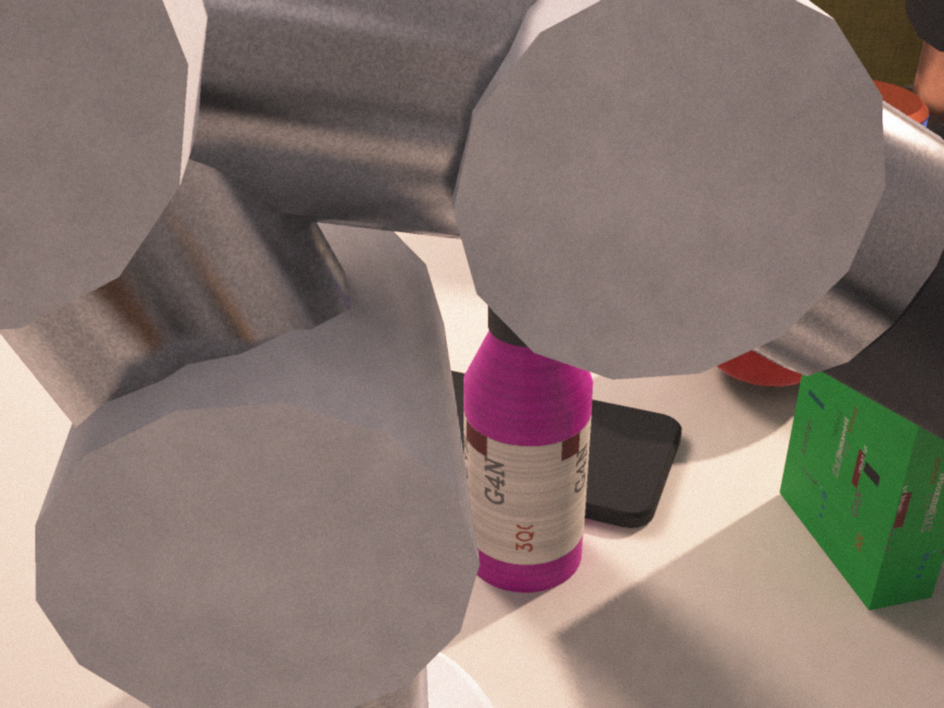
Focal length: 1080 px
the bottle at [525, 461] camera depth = 38.5 cm
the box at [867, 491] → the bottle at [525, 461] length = 12.9 cm
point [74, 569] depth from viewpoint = 20.6 cm
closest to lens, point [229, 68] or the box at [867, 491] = point [229, 68]
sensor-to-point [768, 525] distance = 45.2 cm
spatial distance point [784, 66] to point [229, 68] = 10.1 cm
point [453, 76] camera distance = 19.8 cm
